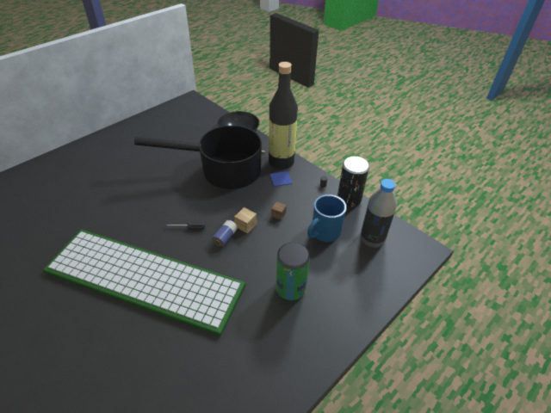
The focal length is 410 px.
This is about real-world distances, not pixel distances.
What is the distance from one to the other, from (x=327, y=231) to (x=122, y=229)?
1.653 ft

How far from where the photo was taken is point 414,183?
2.15 m

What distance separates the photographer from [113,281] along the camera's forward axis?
2.928 ft

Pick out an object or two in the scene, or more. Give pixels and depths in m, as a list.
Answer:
- bottle [379, 215]: 0.916 m
- battery [225, 233]: 0.974 m
- tile [281, 178]: 1.159 m
- can [292, 270]: 0.803 m

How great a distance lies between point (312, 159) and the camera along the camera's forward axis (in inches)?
89.41

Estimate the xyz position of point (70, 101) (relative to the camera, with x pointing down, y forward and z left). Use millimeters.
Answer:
(-307, 1196, 597)

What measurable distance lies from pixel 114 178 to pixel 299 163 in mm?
524

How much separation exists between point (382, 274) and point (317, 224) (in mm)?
188

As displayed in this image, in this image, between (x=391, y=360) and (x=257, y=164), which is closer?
(x=257, y=164)

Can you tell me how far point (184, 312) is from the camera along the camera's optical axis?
840mm

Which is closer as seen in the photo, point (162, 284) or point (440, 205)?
point (162, 284)

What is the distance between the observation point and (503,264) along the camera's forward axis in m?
1.78

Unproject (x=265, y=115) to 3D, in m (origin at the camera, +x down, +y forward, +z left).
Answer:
(-0.568, 2.570, 0.062)

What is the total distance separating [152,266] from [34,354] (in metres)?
0.27

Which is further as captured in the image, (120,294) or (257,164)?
(257,164)

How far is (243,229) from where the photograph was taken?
1.01 m

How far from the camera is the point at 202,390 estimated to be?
2.455 ft

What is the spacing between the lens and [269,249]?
98.3 centimetres
